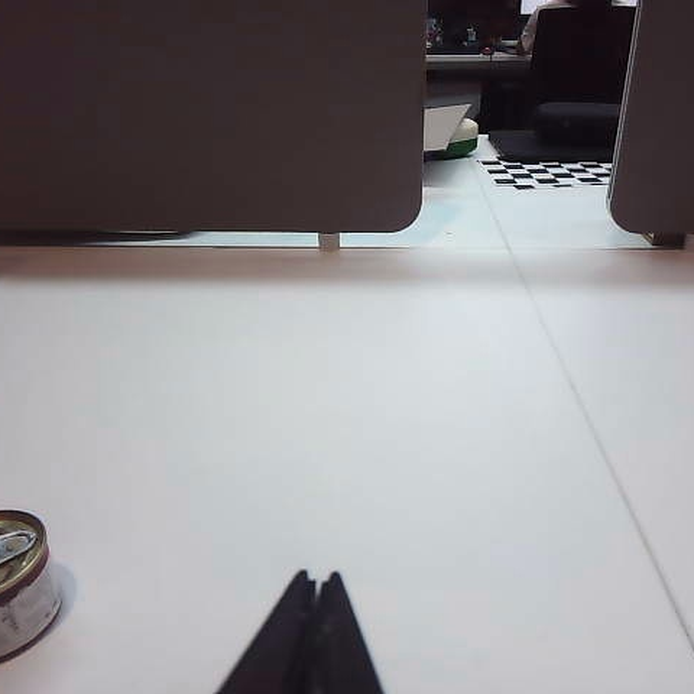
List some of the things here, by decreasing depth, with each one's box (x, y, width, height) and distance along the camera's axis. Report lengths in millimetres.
- black office chair: [490, 6, 146, 157]; 2710 mm
- black white checkerboard: [480, 159, 132, 30]; 1047 mm

